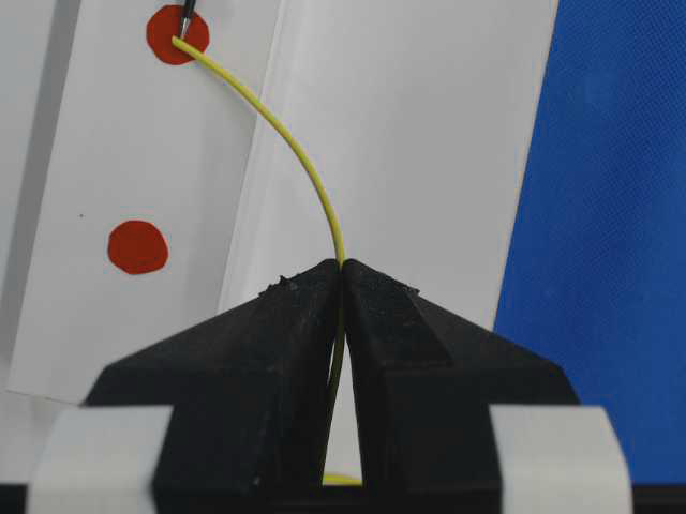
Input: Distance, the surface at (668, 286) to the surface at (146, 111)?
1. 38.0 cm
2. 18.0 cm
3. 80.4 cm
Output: 2.
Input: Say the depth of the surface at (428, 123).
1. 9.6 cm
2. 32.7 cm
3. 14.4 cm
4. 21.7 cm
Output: 4.
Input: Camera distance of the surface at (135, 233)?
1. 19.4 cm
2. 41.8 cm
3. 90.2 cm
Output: 1.
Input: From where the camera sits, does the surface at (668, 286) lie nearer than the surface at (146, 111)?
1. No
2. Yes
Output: 1.
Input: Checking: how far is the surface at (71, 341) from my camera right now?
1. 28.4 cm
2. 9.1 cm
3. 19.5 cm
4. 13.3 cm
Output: 3.
